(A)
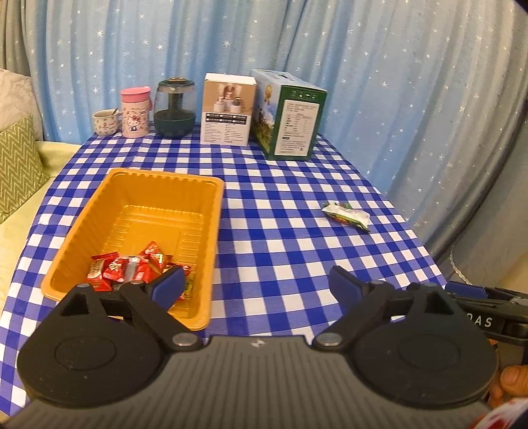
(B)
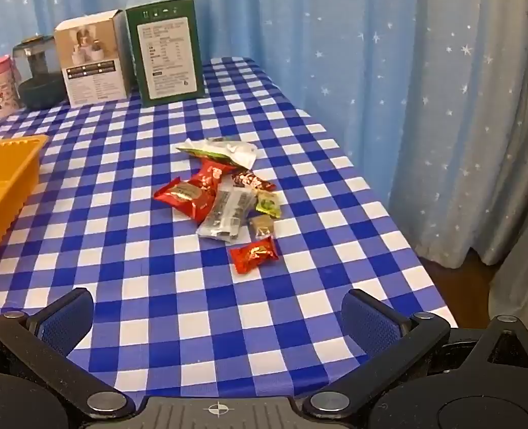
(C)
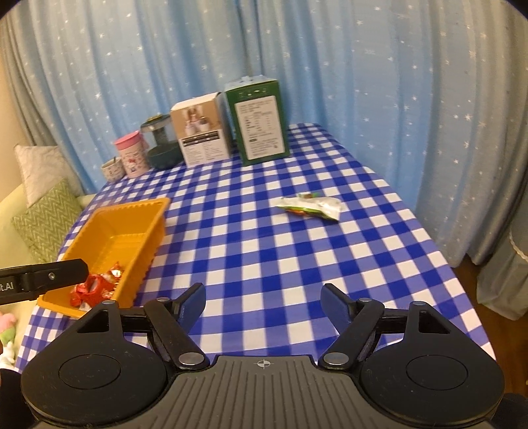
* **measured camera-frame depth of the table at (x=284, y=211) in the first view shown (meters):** 0.492
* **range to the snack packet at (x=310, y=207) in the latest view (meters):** 0.426
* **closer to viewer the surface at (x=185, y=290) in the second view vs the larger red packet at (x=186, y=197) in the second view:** surface at (x=185, y=290) in the second view
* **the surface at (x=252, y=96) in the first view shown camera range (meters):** 0.599
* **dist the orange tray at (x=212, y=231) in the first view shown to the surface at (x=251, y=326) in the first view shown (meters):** 0.140
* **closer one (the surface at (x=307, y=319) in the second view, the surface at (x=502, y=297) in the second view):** surface at (x=307, y=319) in the second view
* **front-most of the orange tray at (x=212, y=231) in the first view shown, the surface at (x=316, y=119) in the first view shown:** orange tray at (x=212, y=231) in the first view shown
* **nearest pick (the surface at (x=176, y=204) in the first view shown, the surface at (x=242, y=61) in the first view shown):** surface at (x=176, y=204) in the first view shown
